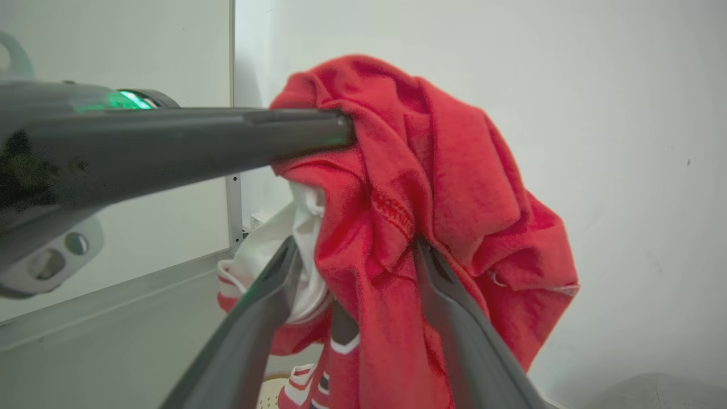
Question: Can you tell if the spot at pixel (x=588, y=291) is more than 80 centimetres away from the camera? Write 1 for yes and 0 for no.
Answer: 0

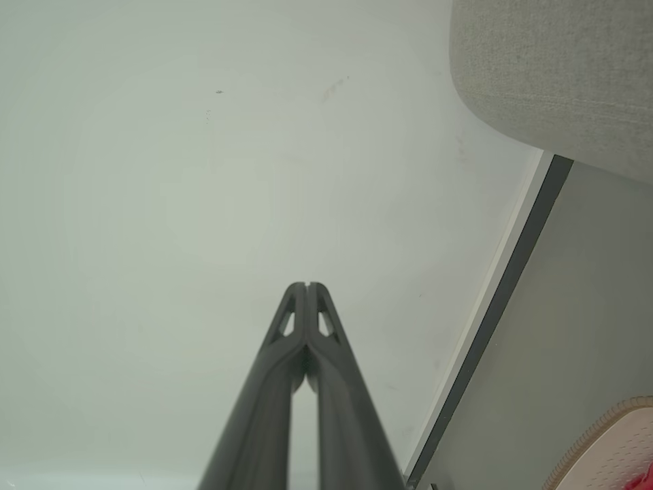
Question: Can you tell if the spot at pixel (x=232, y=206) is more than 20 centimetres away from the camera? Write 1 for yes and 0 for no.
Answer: 1

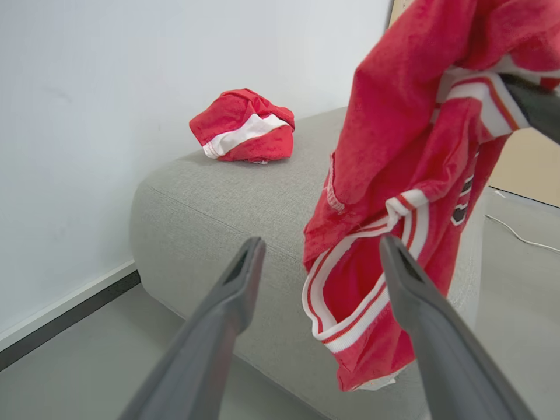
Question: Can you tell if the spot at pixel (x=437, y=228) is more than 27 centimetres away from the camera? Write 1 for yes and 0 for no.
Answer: 0

